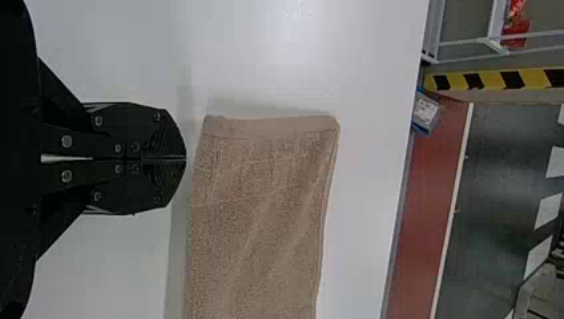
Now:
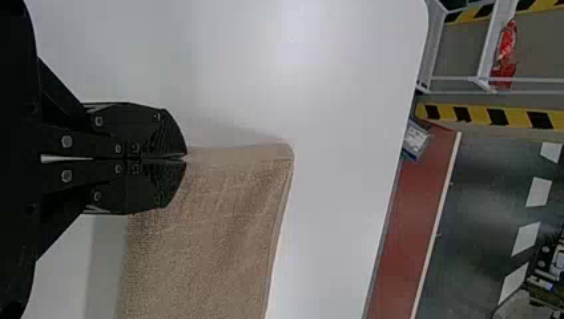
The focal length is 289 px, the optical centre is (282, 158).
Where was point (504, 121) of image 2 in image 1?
[520, 83]
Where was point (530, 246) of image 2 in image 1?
[552, 219]
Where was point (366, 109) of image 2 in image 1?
[375, 40]
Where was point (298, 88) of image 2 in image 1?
[297, 8]
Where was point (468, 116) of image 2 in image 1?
[481, 82]
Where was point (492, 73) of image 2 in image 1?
[504, 32]
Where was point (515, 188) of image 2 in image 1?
[533, 159]
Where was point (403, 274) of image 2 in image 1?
[423, 253]
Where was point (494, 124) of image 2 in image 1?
[509, 88]
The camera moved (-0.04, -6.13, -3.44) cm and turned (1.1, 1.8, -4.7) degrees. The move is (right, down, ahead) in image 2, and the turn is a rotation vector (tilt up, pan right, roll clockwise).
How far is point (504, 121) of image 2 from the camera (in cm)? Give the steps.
In image 1: (520, 83)
Lens distortion: small
Corrected for the turn = (520, 83) rotated by (-1.1, -1.8, 4.7) degrees = (509, 109)
Disparity in y = 109 - 121 = -12 px
Pixels from centre = 109 - 158 = -49 px
Depth = (focal length * move down - pixels from centre * move ahead) / disparity = (289 * (-6.13) - (-49) * (-3.44)) / (-12) = (-1771.57 - 168.56) / (-12) = -1940.13 / (-12) = 161.7 cm
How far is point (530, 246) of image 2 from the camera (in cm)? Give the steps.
In image 1: (552, 219)
Lens distortion: small
Corrected for the turn = (552, 219) rotated by (-1.1, -1.8, 4.7) degrees = (531, 244)
Disparity in y = 244 - 246 = -2 px, too small to triangulate
Depth by eye ≈ 594.4 cm
